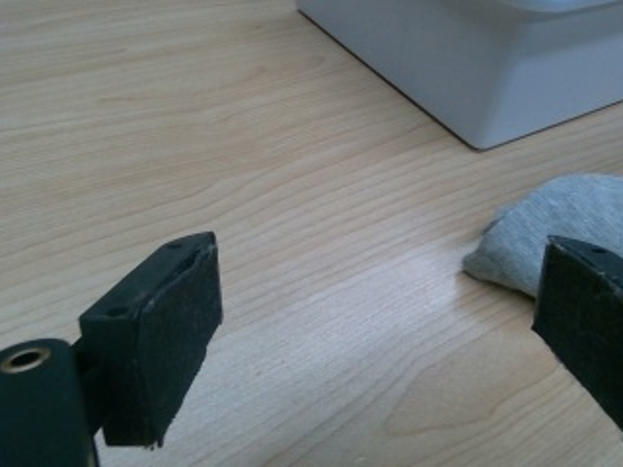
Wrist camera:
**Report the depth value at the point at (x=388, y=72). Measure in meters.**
0.261m

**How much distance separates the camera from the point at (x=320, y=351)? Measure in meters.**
0.145m

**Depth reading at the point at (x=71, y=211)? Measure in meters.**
0.189m

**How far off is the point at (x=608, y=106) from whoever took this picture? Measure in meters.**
0.251m

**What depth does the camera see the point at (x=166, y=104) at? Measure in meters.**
0.248m

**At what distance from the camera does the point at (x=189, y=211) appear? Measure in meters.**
0.190m

